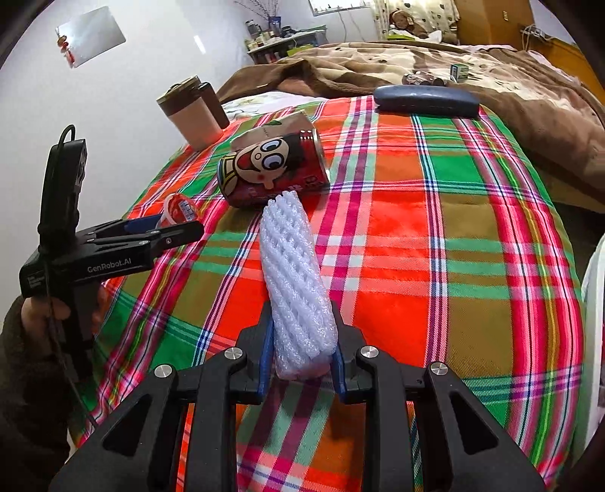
What distance separates the can at (x=272, y=170) from the camera? I need it in metres. Just the number.
Answer: 0.165
How far is the foam sleeve at (x=295, y=273) from me, looking through this camera? I need it in metres. Just the number.
Answer: 0.100
Judging from the image, how far is the spot at pixel (x=347, y=60) from the foam sleeve at (x=295, y=273)? I need it in metres. Just the number.
Answer: 0.976
Answer this for the image: the spot at pixel (x=143, y=162) closer to the camera than the spot at pixel (x=205, y=138)? Answer yes or no.
Answer: no
I'm trying to figure out how much farther back the spot at pixel (x=347, y=60) is than the spot at pixel (x=279, y=204). Any idea? I need it in metres. Just the number.
Answer: 0.535
